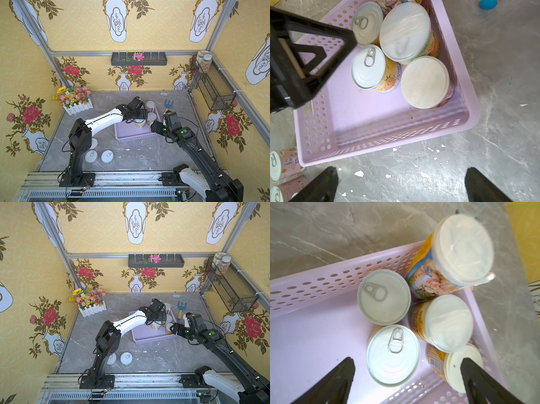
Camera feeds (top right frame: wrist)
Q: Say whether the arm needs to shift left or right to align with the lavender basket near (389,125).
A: left
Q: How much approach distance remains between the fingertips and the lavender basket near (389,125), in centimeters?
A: 16.9 cm
